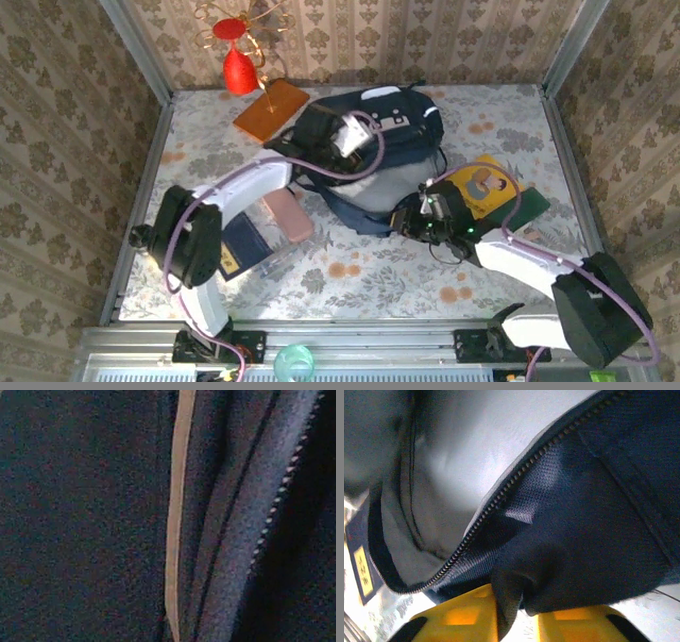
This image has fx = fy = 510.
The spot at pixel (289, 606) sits 8.0 cm from the camera.
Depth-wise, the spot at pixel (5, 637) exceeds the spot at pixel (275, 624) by 6.9 cm.
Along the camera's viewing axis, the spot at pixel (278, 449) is 6.4 cm out.
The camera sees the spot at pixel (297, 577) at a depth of 7.9 cm.
